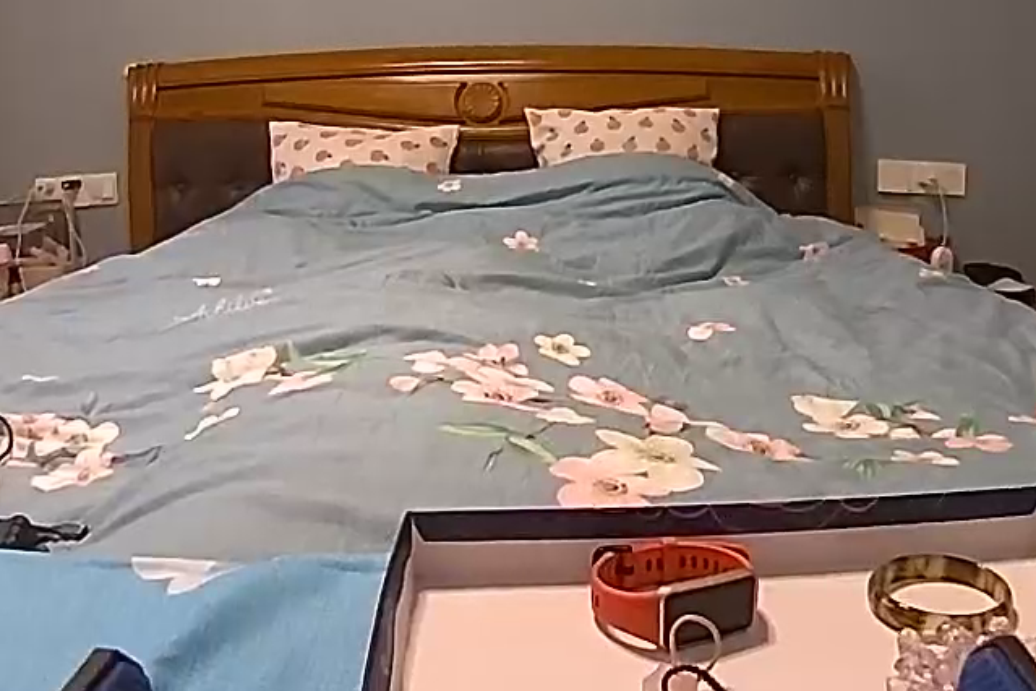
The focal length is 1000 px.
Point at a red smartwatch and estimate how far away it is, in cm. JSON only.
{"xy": [663, 602], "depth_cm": 35.6}
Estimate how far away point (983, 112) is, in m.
2.426
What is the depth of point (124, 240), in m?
2.441
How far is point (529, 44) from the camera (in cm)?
237.5
